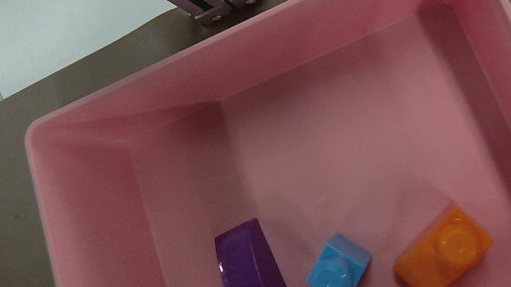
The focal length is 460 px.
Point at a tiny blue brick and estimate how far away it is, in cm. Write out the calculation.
Pixel: (338, 270)
Endpoints: (317, 259), (358, 283)
Apparent size = √((358 − 317)² + (283 − 259)²) = 48 px
True size ≈ 3.1 cm
Distance from the camera = focal length × true size / apparent size = 460 × 3.1 / 48 = 29.7 cm
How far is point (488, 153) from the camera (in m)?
0.333
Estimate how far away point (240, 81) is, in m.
0.372
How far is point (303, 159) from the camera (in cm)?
36.8
